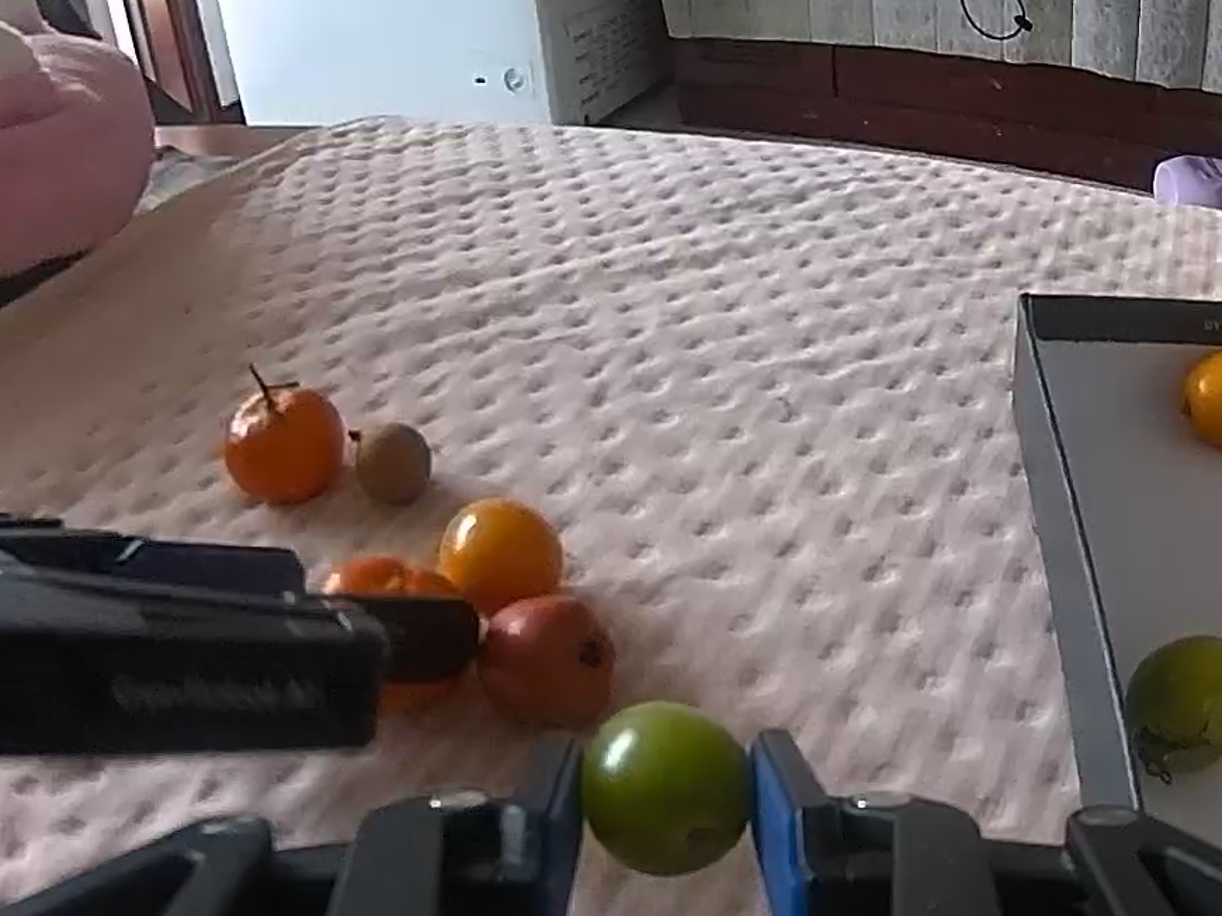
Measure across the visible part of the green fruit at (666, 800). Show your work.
Actual size ≈ 2.4 cm
Edges: (666, 701), (666, 877)
Size in the image = 877 − 701 = 176 px
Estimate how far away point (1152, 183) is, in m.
1.565
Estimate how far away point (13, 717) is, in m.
0.120
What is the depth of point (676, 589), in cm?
27.6
